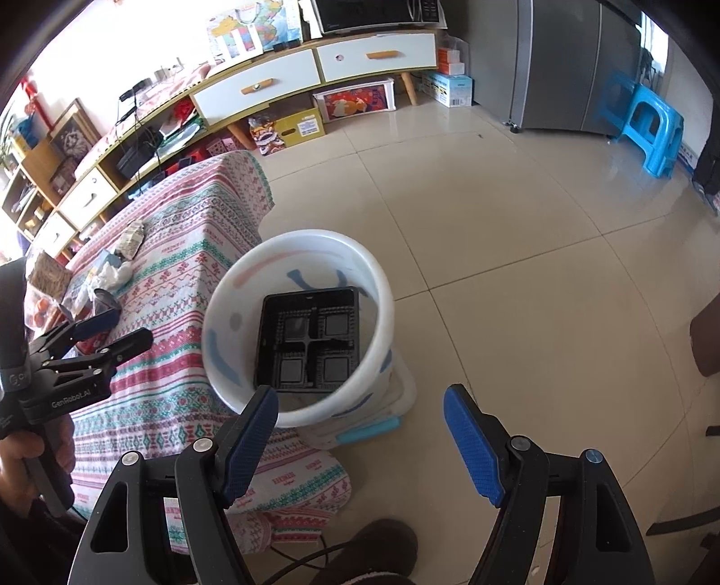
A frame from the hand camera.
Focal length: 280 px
Operator: Find the depth of pixel (588, 316).
Robot: Around 0.477 m
Operator: Tell me the distance between pixel (470, 360) and pixel (588, 316).
Robot: Around 0.324 m
Operator: How far away from the viewer does pixel (470, 360) sit?
Robot: Around 0.489 m
Operator: Given 1 m, is pixel (411, 422) nearer the camera than that? Yes or no?
Robot: Yes
Operator: Checking: how far is pixel (419, 162) from my camera right now?
Robot: Around 0.756 m
Operator: Depth to pixel (221, 118), please.
Robot: Around 0.763 m
Operator: What's the z-distance of pixel (541, 356) from the camera?
Robot: Around 0.466 m
Operator: Tell me how far into the scene pixel (188, 175) sits, measured from the camera.
Robot: Around 0.375 m
